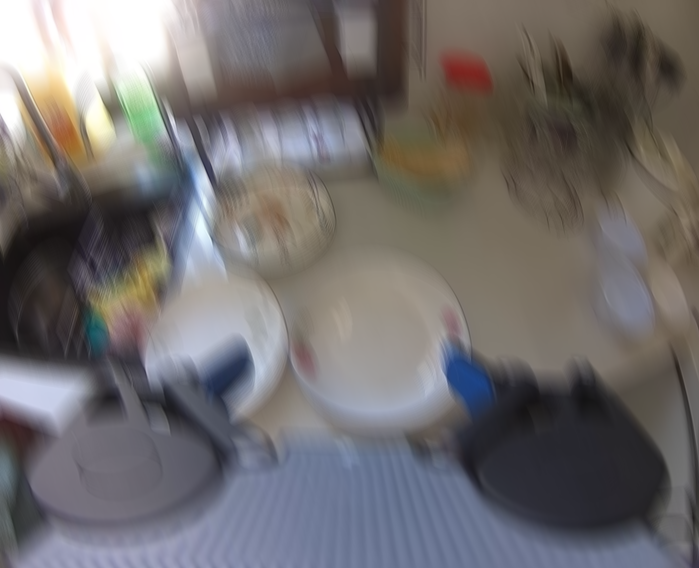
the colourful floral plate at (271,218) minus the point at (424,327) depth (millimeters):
98
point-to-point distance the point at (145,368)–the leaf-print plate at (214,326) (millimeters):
110
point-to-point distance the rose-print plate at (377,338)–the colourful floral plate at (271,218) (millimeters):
247
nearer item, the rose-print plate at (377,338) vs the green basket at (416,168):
rose-print plate
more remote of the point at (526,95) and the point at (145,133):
point at (145,133)
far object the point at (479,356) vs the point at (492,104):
point at (492,104)
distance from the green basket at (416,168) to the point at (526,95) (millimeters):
314
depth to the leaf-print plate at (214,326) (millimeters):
397
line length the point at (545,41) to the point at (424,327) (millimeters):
640
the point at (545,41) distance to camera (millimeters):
459
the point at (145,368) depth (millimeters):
325
